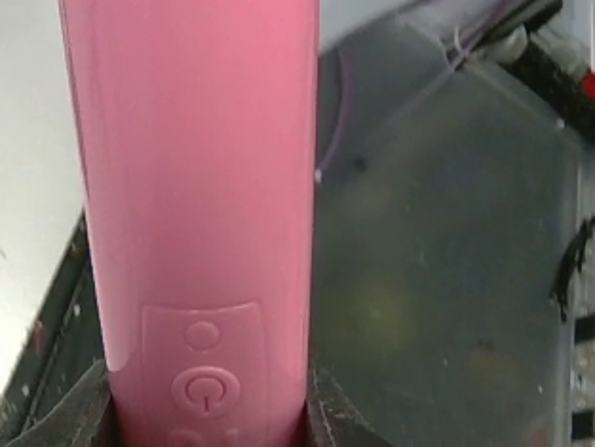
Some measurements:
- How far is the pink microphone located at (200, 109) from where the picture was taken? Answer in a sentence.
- It's about 9.0 cm away.
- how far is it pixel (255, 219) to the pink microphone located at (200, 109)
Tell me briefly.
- roughly 1.7 cm
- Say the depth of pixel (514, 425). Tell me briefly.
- Somewhere near 70.3 cm.
